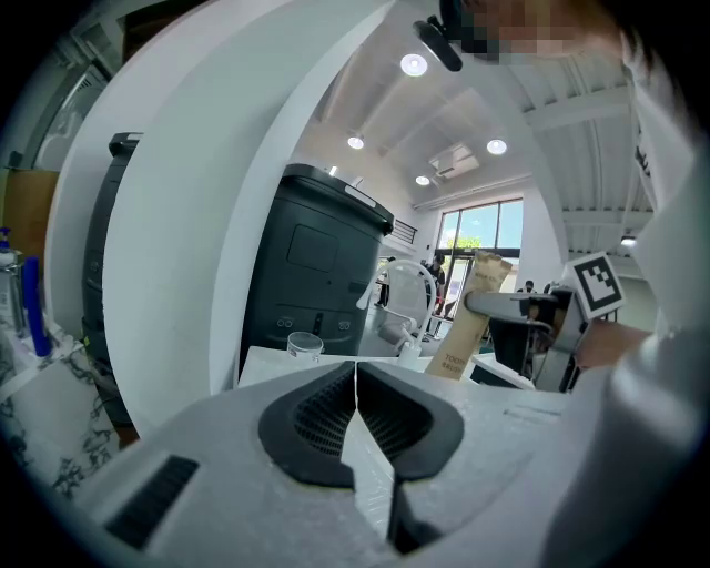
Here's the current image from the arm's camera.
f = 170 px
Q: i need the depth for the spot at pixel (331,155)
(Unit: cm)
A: Roughly 483.5 centimeters.
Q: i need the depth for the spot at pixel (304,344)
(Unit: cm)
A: Roughly 37.1 centimeters.
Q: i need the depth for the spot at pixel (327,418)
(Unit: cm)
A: Roughly 7.3 centimeters.
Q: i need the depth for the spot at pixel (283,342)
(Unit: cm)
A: Roughly 50.9 centimeters.
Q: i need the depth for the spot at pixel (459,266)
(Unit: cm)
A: Roughly 541.9 centimeters.
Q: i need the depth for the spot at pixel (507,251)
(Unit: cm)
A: Roughly 394.4 centimeters.
